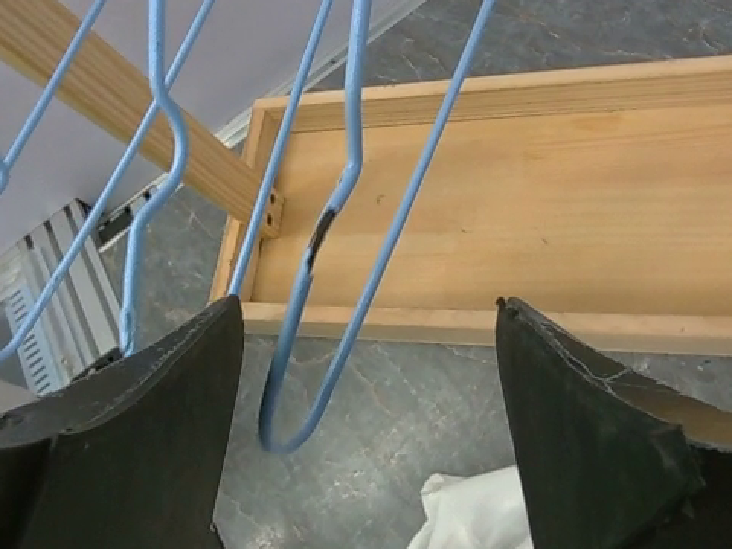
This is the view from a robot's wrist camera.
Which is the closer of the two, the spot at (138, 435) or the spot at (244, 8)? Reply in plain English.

Pretty sure it's the spot at (138, 435).

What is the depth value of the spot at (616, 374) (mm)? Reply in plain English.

The spot at (616, 374) sits about 96 millimeters away.

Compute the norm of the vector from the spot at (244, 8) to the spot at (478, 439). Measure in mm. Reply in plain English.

499 millimeters

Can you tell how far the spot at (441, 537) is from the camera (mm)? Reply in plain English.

Around 446 millimeters.

